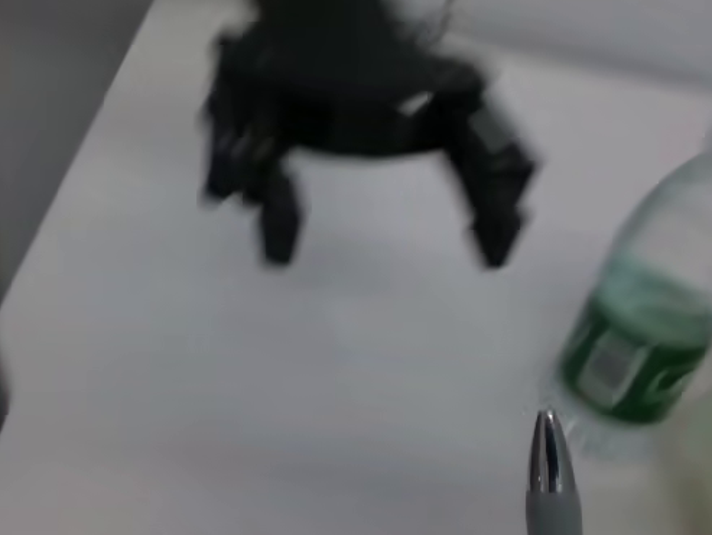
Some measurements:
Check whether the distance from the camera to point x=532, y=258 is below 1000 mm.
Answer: yes
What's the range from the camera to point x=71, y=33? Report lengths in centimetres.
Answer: 75.9 cm
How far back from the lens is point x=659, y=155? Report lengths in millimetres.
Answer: 672 mm
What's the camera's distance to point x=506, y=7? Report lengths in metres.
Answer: 0.755 m
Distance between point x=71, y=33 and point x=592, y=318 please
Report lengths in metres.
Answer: 0.548 m
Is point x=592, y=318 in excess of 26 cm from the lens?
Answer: yes
